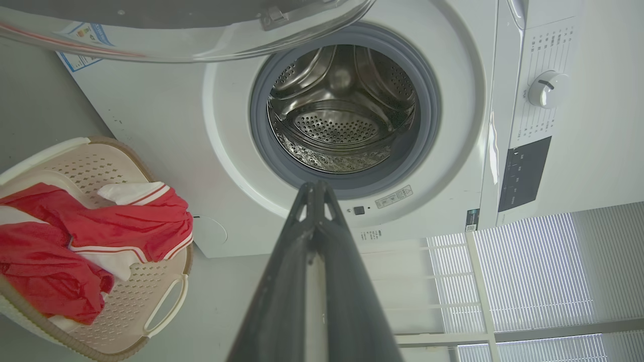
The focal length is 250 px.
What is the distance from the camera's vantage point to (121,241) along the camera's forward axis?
1.355 ft

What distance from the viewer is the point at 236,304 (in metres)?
0.858

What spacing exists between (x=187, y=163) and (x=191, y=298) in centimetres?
39.9

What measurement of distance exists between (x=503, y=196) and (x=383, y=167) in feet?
0.839

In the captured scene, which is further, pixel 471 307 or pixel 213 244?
pixel 471 307

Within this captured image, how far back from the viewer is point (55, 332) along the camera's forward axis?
282mm

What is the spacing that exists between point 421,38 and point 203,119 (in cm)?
40.0

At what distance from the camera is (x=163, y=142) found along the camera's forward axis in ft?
1.641

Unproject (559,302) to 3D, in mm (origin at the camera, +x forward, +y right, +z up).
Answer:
(1296, 1338, -719)

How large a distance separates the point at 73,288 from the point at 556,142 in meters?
0.857

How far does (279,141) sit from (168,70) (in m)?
0.232

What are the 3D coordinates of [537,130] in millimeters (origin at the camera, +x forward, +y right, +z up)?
(429, 391, 79)

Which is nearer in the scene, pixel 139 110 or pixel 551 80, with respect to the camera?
pixel 551 80

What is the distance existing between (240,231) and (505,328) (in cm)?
166.0

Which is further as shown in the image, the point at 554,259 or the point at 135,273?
the point at 554,259

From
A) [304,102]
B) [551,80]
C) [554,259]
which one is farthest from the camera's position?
[554,259]

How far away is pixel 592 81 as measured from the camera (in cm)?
38.6

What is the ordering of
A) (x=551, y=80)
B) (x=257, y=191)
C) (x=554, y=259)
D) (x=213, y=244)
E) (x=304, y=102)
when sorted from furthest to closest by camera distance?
(x=554, y=259), (x=304, y=102), (x=213, y=244), (x=257, y=191), (x=551, y=80)

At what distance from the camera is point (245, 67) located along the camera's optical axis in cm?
42.1

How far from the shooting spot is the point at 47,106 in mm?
420

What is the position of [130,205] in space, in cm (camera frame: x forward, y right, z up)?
(41.8, -32.4, -5.4)

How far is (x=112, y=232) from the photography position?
39.7 cm

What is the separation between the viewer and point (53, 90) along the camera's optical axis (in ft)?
1.421
